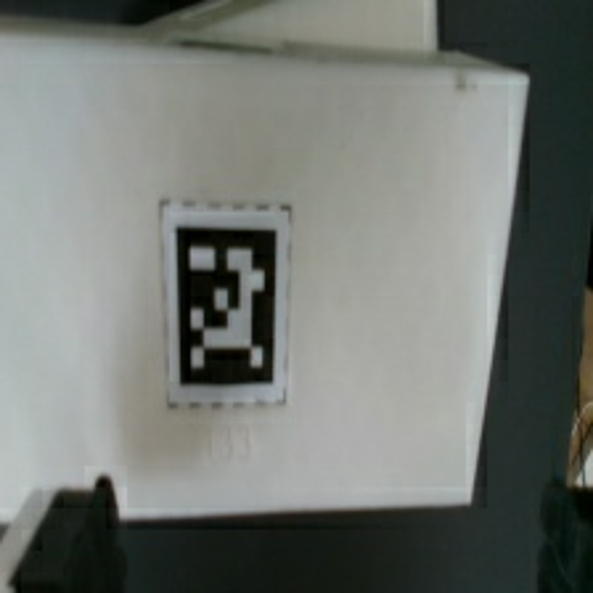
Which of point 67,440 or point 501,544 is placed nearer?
point 67,440

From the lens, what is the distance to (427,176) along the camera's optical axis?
86 millimetres

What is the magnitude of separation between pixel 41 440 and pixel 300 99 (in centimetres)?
6.5

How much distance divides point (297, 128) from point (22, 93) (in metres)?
0.048

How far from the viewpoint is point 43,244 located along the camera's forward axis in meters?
0.078

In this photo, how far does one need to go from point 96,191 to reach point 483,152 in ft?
0.249

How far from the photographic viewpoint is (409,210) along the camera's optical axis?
87 millimetres

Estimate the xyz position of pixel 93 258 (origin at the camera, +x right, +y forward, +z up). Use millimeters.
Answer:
(-39, 80, 4)

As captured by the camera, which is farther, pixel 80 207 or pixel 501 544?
pixel 501 544

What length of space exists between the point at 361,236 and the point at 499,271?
0.032 m

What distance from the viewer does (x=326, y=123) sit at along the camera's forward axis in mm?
81

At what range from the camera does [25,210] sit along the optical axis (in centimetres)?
7.6

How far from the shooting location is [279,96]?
0.258 feet

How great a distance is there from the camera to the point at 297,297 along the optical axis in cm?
8.7

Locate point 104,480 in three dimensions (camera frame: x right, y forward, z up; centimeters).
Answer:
(-4.1, 8.7, -2.2)

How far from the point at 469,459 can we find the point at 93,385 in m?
0.085

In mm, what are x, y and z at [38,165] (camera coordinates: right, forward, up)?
(-47, 75, 13)

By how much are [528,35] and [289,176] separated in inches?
9.04

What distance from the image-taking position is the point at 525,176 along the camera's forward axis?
271 millimetres

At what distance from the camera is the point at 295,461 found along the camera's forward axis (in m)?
0.095
